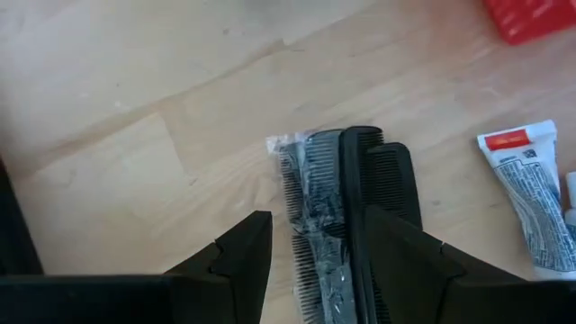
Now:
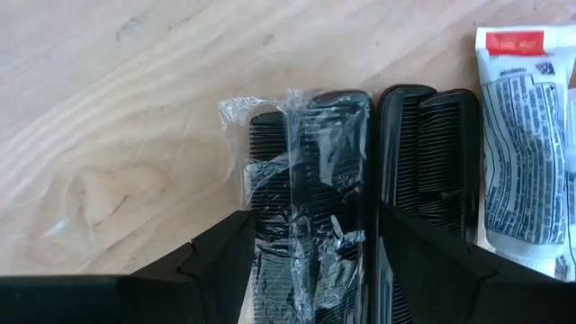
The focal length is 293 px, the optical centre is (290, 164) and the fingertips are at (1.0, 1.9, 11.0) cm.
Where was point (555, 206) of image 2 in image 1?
[565, 243]
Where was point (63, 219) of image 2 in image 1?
[245, 199]
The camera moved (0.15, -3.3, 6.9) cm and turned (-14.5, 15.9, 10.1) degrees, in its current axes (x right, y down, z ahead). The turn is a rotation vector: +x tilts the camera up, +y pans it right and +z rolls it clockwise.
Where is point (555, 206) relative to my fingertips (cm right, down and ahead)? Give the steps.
Same point in image 1: (565, 243)
Lens distortion: small
Without the rotation = (565, 243) rotated by (14.5, -15.9, -10.1) degrees = (440, 127)
Disparity in x = 440 - 555 = -115 px
Pixels from centre = 440 - 290 = 150 px
Depth = (focal length * move right - pixels from centre * move ahead) / disparity = (293 * 0.15 - 150 * 6.9) / (-115) = (43.95 - 1035) / (-115) = -991.05 / (-115) = 8.6 cm
Right of the camera ~ 7.9 cm
Down from the camera ~ 1.3 cm
Offset = (right, down, depth) - fingertips = (7.9, 1.3, 8.6) - (1.0, 1.9, 11.0) = (6.9, -0.6, -2.4) cm
If I closed now, would that point be between the fingertips? no
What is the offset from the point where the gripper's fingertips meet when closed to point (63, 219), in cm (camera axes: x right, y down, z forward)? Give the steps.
Same point in image 1: (245, 199)
Lens distortion: small
Without the rotation = (245, 199) rotated by (14.5, -15.9, -10.1) degrees = (157, 140)
Disparity in x = 157 - 63 = 94 px
Pixels from centre = 157 - 290 = -133 px
Depth = (focal length * move right - pixels from centre * move ahead) / disparity = (293 * 0.15 - (-133) * 6.9) / 94 = (43.95 - (-917.7)) / 94 = 961.65 / 94 = 10.2 cm
Right of the camera = (x - centre x) * depth / focal length = (63 - 290) * 10.2 / 293 = -7.9 cm
Down from the camera = (y - centre y) * depth / focal length = (219 - 164) * 10.2 / 293 = 1.9 cm
Offset = (right, down, depth) - fingertips = (-7.9, 1.9, 10.2) - (1.0, 1.9, 11.0) = (-8.9, 0.0, -0.8) cm
If I closed now, would that point be between the fingertips? no
